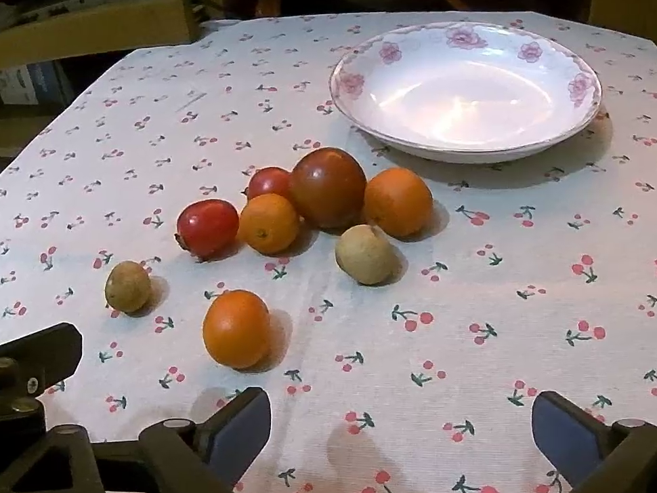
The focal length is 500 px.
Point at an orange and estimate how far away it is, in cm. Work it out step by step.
Location: (236, 329)
Edges: (236, 290), (236, 368)
Size in pixels = 368 − 290 = 78 px
Actual size ≈ 3.4 cm
Distance = focal length × actual size / size in pixels = 500 × 3.4 / 78 = 21.8 cm
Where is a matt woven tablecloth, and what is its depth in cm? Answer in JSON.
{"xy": [603, 232], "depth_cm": 26.2}
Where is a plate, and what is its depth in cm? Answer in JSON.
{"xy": [576, 124], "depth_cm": 28.2}
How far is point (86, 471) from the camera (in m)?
0.065
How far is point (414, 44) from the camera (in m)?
0.370
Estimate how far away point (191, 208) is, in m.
0.252
